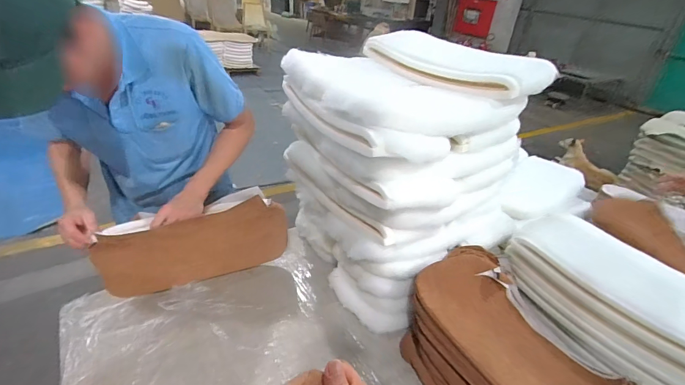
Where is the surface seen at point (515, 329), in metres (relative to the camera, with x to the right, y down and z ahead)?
(0.386, 0.305, 0.814)

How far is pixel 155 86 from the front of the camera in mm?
820

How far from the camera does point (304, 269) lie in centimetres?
108.0

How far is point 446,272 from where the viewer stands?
820mm

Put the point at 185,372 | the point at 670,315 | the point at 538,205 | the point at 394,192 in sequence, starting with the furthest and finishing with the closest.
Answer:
1. the point at 538,205
2. the point at 670,315
3. the point at 185,372
4. the point at 394,192

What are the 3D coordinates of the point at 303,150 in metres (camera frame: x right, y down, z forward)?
(-0.103, -0.111, 0.950)

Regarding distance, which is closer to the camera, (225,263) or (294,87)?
(294,87)

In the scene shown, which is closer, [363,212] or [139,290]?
[363,212]

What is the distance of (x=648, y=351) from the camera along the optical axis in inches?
27.78

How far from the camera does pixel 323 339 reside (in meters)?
0.860

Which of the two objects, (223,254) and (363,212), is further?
(223,254)

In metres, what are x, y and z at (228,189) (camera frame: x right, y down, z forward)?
(-0.340, -0.008, 1.088)

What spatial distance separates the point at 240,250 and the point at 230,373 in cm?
30.2

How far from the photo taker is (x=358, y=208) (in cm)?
80.0

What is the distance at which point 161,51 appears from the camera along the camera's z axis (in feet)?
2.589

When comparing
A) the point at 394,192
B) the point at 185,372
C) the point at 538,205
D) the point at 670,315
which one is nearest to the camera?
the point at 394,192

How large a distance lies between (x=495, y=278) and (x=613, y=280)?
421 mm

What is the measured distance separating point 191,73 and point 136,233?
1.271ft

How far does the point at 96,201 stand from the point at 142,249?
72.6 cm

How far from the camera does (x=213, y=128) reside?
1.006 m

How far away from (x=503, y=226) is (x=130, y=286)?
0.967 metres

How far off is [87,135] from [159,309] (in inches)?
18.74

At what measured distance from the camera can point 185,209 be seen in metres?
0.878
